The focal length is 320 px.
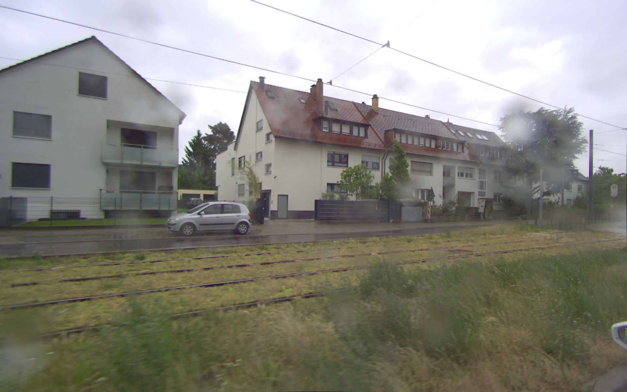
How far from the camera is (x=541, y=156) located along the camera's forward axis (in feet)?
114

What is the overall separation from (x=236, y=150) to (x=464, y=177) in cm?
2634

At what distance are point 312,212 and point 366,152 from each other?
7.95 meters

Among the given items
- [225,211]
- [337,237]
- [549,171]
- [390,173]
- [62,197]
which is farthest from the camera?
[549,171]

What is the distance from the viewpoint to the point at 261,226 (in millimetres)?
17796

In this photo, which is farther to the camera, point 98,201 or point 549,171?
point 549,171

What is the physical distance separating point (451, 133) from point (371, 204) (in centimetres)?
2262

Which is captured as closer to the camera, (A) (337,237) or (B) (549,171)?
(A) (337,237)

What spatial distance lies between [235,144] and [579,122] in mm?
37670

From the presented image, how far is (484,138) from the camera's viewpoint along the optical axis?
4565 centimetres

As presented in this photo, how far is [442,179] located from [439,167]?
1.54 metres

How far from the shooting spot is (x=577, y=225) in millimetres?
22704

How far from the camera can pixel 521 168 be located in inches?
1455

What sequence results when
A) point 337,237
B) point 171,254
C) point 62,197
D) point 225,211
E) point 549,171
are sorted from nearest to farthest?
point 171,254, point 337,237, point 225,211, point 62,197, point 549,171

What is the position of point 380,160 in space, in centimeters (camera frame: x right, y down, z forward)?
(633, -358, 3146)

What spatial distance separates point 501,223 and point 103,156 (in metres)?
25.2

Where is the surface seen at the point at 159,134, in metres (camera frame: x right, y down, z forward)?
(-11.27, -4.42, 23.17)

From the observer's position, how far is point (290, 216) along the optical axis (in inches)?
1046

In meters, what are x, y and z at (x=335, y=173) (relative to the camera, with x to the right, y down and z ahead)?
(1.80, -2.15, 28.85)

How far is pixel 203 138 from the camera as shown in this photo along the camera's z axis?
69.0m

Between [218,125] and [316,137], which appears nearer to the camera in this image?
[316,137]

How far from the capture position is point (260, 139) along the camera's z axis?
28.5 meters

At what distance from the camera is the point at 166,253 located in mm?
8867
